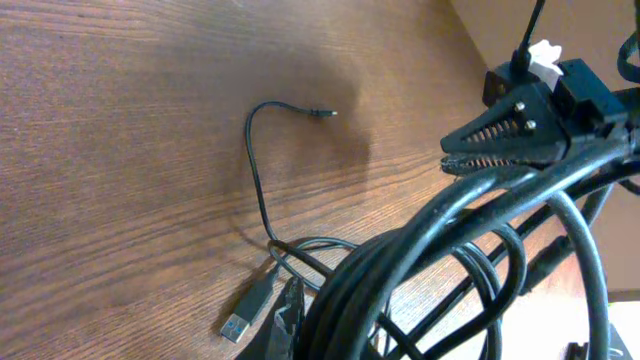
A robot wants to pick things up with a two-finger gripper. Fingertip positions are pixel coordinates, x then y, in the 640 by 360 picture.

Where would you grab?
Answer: [[285, 284], [316, 238]]

